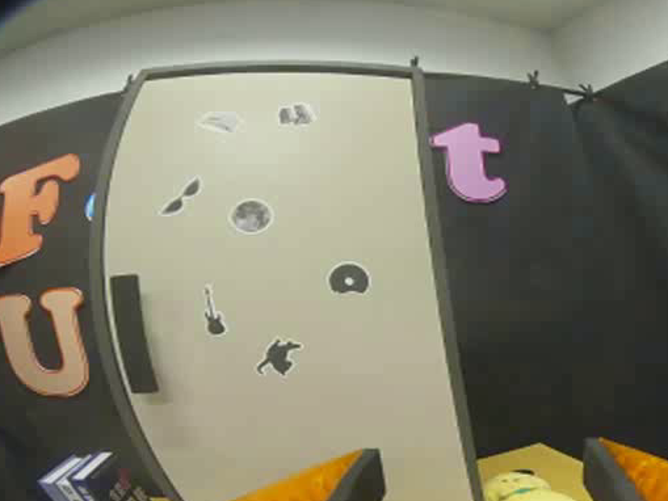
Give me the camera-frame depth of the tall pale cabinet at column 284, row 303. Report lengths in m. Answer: 0.437 m.
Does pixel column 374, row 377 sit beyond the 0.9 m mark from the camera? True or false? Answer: False.
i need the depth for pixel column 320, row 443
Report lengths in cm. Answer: 41.7 cm.
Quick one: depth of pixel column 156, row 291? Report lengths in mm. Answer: 423 mm.
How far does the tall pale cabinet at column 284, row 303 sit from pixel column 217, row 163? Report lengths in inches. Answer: 7.3 in.
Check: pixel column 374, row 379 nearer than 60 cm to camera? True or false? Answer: True.
